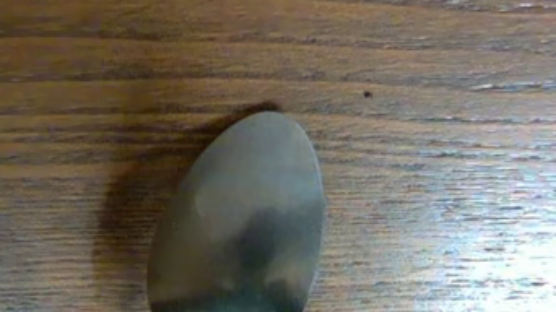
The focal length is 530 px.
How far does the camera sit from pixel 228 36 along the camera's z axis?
0.283 ft

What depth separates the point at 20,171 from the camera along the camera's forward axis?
3.45 inches

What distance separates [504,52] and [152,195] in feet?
0.214

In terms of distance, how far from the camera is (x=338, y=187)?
9.9 cm

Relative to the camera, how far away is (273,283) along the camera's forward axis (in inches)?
3.71

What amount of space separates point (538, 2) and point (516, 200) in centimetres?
3.6

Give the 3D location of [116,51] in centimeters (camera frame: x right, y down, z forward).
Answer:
(-2.7, -1.7, 8.4)

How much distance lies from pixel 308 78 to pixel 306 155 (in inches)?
0.52

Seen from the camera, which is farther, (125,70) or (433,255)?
(433,255)

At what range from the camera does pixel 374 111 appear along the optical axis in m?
0.095

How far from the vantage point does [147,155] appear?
91 mm

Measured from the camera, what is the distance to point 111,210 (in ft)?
0.305

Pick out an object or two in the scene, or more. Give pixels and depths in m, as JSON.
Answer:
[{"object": "steel spoon", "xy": [236, 246], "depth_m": 0.090}]

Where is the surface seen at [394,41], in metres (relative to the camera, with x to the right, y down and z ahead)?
(0.019, -0.019, 0.091)

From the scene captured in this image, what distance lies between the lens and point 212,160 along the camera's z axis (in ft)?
0.294
